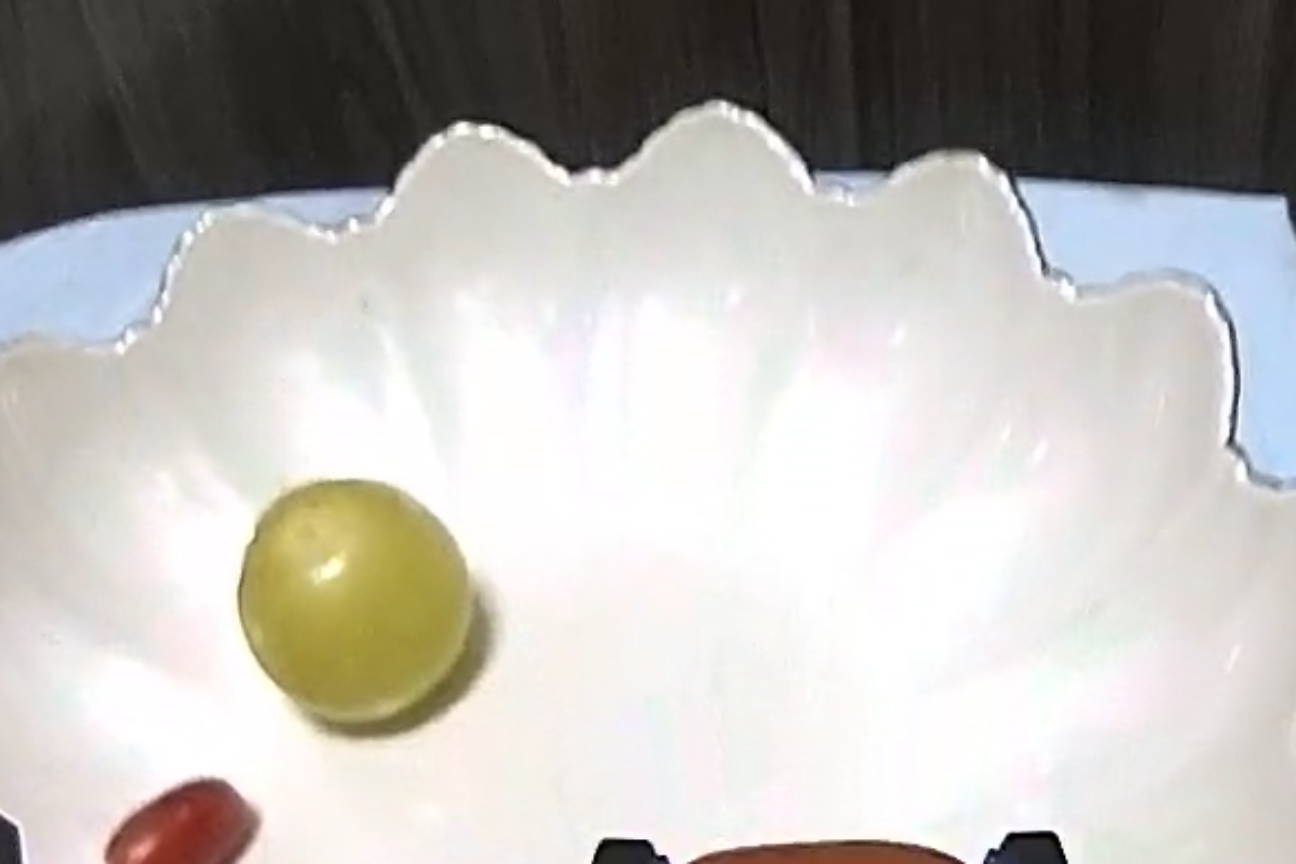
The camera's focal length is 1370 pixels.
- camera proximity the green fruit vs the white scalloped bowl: green fruit
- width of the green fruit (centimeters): 4.8
